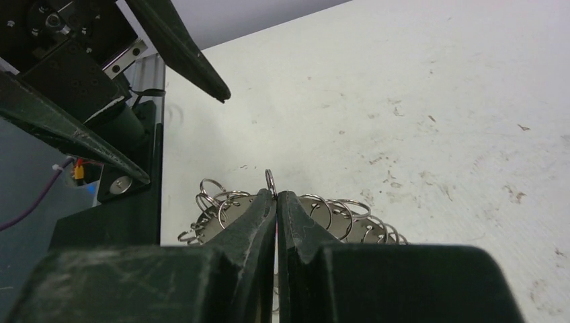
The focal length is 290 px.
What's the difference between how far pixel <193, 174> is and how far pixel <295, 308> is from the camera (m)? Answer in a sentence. Pixel <193, 174> sits 0.315 meters further back.
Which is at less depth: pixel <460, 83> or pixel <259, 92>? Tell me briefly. Should be pixel <460, 83>.
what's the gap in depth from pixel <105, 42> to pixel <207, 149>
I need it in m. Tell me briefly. Around 0.200 meters, I think.
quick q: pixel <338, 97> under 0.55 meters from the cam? yes
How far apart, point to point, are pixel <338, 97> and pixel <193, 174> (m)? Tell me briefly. About 0.226 meters apart.
